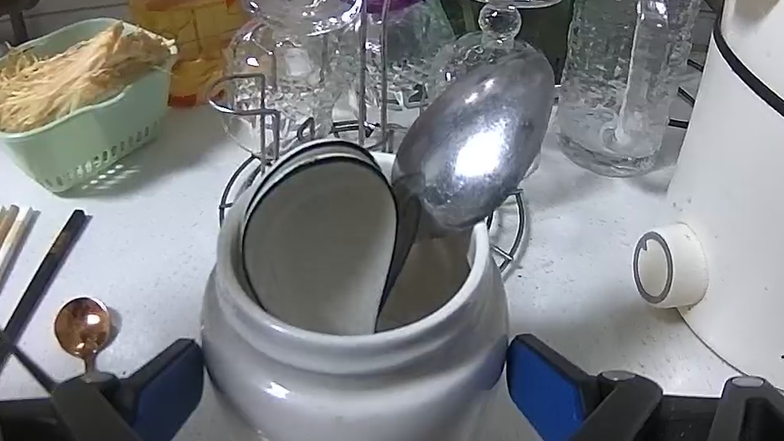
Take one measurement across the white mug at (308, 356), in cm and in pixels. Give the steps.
True size ≈ 6.7 cm
Opposite edges: (203, 345), (499, 376)
Apparent size = √((499 - 203)² + (376 - 345)²) = 298 px
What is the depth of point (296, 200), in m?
0.135
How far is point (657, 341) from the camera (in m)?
0.258
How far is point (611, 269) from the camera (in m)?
0.296
